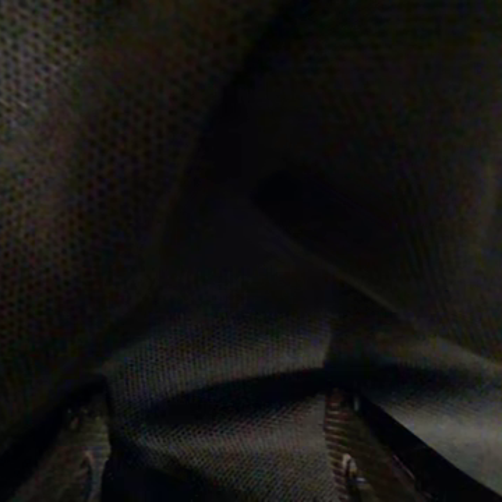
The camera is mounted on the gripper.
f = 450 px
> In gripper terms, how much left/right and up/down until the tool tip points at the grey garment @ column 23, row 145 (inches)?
1.3 inches to the left, 2.2 inches up
